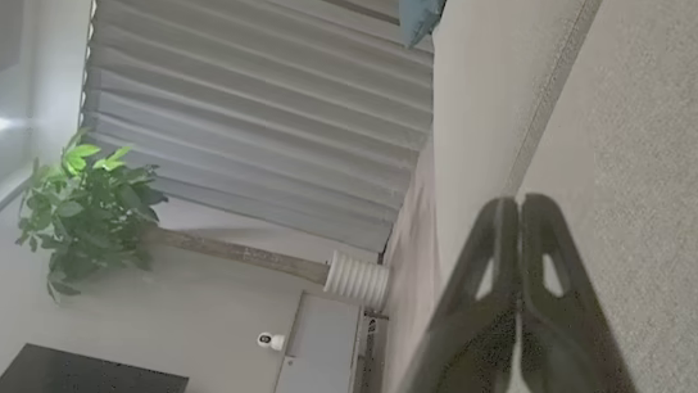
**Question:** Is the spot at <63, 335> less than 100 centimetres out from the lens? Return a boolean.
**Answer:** false

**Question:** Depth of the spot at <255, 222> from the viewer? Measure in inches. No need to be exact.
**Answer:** 182

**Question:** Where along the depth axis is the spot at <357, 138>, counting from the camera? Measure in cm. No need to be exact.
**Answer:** 425

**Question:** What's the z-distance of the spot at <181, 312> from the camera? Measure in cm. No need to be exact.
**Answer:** 371

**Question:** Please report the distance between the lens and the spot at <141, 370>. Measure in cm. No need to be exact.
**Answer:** 324

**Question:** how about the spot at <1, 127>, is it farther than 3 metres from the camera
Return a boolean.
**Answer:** true

